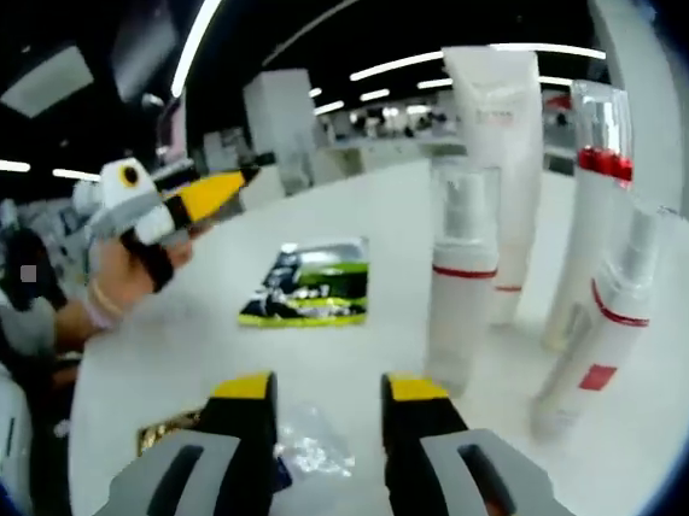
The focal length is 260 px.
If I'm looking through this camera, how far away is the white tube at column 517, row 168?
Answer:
approx. 12 centimeters
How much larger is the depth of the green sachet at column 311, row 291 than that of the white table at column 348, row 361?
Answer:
approx. 8 centimeters
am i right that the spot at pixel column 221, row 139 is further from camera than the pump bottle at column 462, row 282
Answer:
yes
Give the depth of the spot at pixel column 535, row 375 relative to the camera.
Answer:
approx. 12 centimeters
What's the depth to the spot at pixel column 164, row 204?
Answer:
approx. 16 centimeters
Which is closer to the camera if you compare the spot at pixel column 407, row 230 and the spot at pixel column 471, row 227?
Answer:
the spot at pixel column 471, row 227
